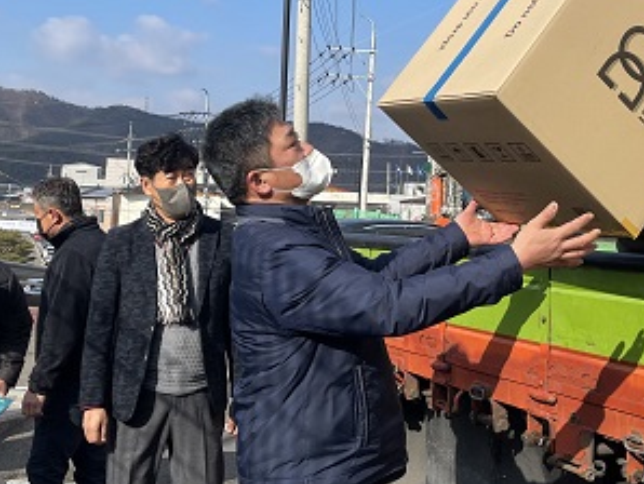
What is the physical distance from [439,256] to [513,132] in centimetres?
41

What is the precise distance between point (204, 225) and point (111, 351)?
0.60 m

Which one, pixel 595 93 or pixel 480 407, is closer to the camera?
pixel 595 93

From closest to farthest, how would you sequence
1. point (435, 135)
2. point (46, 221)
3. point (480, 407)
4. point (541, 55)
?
point (541, 55) < point (435, 135) < point (480, 407) < point (46, 221)

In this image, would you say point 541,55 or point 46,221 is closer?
point 541,55

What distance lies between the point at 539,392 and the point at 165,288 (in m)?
1.55

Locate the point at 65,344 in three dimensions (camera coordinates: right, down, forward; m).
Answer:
(-1.11, 0.44, 4.72)

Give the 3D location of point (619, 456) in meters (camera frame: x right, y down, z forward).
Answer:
(0.84, 0.61, 3.06)

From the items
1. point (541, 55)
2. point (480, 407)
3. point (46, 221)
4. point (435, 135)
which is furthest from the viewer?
point (46, 221)

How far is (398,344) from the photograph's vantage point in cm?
443

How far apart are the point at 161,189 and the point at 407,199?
6322cm

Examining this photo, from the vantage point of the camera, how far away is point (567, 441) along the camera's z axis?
318 centimetres

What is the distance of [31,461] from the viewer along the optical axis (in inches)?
195

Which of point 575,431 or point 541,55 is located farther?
point 575,431

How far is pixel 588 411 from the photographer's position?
10.1 ft

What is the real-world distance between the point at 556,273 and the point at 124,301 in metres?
1.71

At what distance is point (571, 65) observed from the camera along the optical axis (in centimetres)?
253

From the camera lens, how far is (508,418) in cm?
360

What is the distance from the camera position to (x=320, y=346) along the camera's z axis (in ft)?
8.82

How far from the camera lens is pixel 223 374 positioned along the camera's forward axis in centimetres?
425

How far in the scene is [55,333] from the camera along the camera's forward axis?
15.5ft

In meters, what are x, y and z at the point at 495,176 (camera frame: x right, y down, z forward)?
(0.47, -0.18, 2.87)

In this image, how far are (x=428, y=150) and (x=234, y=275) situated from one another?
0.73 meters
